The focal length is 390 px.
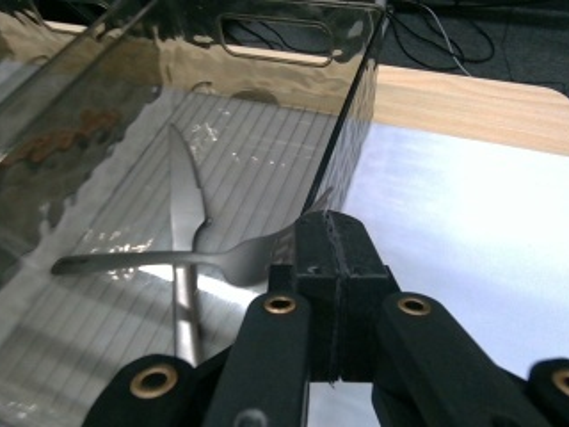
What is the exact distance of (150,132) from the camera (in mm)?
286

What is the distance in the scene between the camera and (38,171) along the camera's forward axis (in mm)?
208

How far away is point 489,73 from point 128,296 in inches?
56.36

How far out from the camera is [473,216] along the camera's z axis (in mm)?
226

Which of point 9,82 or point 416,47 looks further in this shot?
point 416,47

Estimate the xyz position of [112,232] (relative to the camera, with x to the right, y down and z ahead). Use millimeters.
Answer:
(-108, 12, 243)

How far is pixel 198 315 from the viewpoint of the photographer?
0.674 ft

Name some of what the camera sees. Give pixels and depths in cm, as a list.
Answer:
- knife (184, 232): 23.5 cm

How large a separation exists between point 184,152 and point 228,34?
0.094 m

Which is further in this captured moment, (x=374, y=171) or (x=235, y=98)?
(x=235, y=98)

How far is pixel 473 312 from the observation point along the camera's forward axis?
0.195m

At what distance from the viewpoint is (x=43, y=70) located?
22.1cm

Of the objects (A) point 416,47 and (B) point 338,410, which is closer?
(B) point 338,410

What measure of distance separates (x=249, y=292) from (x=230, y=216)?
5.4 cm

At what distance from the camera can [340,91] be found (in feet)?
0.909

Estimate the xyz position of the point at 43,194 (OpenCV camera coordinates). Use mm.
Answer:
(-134, -10, 215)

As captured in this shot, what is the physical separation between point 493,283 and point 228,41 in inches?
9.51

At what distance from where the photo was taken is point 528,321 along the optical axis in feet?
0.620
